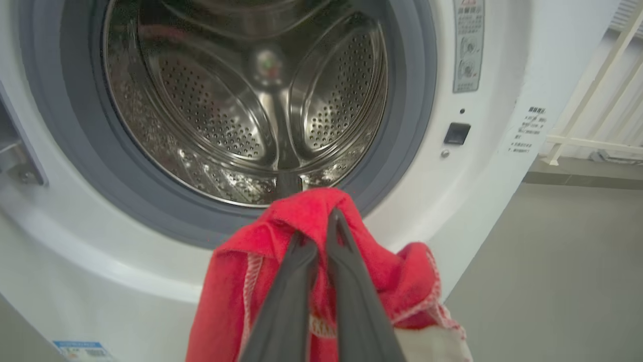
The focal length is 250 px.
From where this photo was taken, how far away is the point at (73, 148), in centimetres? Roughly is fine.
roughly 19 centimetres
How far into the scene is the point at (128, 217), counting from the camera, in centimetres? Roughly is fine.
roughly 25 centimetres
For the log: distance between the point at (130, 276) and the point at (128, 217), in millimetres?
roughly 75 millimetres
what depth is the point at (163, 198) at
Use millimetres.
roughly 265 millimetres
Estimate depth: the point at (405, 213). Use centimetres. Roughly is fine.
roughly 29 centimetres
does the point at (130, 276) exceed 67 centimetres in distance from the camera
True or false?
false
